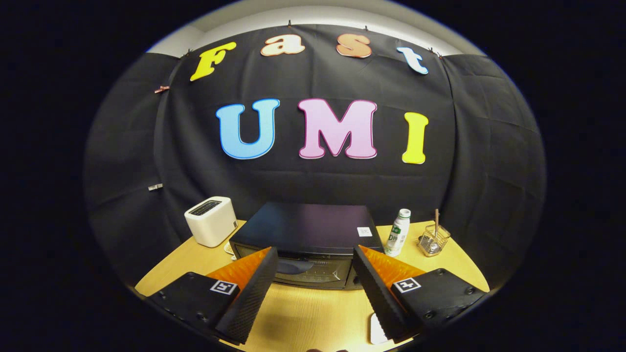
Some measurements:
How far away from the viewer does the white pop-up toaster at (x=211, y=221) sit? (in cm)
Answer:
45.6
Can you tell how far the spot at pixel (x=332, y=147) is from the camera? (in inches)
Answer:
27.5
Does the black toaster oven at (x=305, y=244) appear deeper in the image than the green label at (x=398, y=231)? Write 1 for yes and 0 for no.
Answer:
0
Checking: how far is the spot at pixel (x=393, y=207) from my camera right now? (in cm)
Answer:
80.7
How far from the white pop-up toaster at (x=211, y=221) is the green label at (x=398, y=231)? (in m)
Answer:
0.619
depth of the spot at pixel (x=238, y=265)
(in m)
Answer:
0.097
